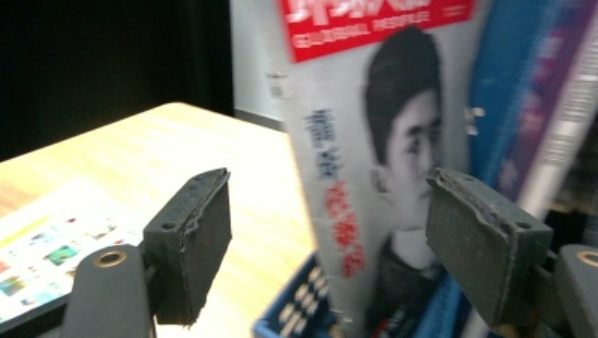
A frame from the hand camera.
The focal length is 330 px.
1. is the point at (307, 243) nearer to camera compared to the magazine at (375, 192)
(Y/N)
N
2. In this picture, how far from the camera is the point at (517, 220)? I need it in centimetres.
6.9 centimetres
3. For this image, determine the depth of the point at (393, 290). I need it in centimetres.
21.4 centimetres
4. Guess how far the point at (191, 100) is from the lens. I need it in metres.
1.668 metres
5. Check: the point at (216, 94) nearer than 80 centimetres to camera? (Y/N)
N
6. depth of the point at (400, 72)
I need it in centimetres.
20.5 centimetres
